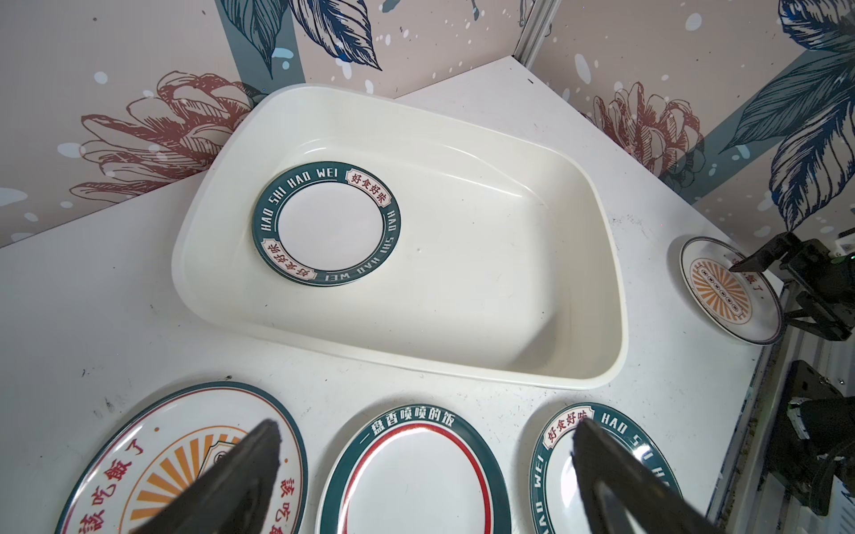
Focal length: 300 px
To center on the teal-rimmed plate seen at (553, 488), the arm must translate right.
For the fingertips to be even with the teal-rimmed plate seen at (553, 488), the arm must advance 4.9 inches.
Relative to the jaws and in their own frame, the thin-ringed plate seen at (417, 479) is 0.2 inches to the left, 8.9 inches down and 4.5 inches forward.
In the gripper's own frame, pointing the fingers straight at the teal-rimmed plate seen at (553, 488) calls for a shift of 5.5 inches to the right and 10.3 inches down.
